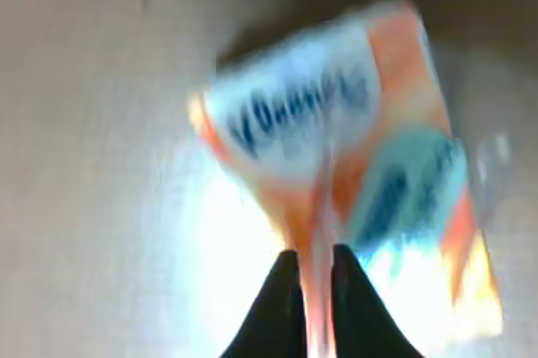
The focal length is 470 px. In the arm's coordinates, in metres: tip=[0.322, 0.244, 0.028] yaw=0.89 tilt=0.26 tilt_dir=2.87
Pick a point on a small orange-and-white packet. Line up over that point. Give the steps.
Small orange-and-white packet: pixel (336, 149)
Going straight down, the gripper lands at: (318, 216)
Offset right in the image ≈ 0.006 m
Offset up in the image ≈ 0.027 m
Image right, in the arm's axes = (cos(yaw), sin(yaw)) = (cos(0.89), sin(0.89)) = (0.629, 0.777)
Image up, in the arm's axes = (-sin(yaw), cos(yaw)) = (-0.777, 0.629)
Move = offset right × image right + offset up × image up = 0.006 × (0.629, 0.777) + 0.027 × (-0.777, 0.629) = (-0.017, 0.022) m
New position = tip + move = (0.322, 0.244) + (-0.017, 0.022) = (0.305, 0.266) m
Length of the move = √((-0.017)² + 0.022²) = 0.028 m
Already lined up (within 0.02 m)? 0.028 ≥ 0.02, so no
